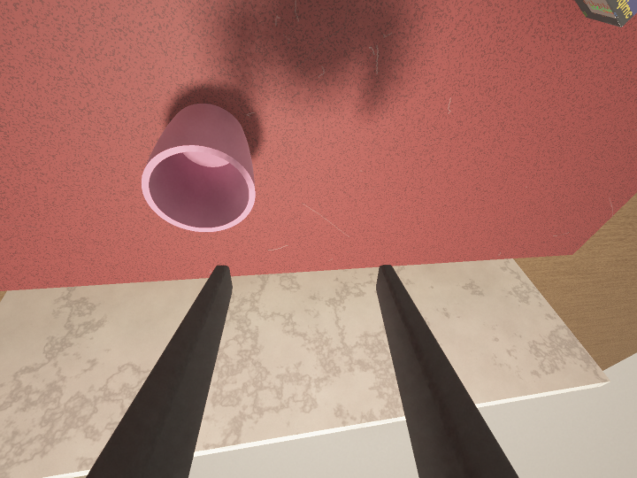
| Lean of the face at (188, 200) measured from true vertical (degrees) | 3 |
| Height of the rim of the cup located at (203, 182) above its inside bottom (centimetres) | 7.0 |
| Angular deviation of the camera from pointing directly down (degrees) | 47 |
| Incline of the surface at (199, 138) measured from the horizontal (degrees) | 89 |
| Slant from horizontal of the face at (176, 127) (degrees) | 86 |
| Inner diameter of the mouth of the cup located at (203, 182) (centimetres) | 6.0 |
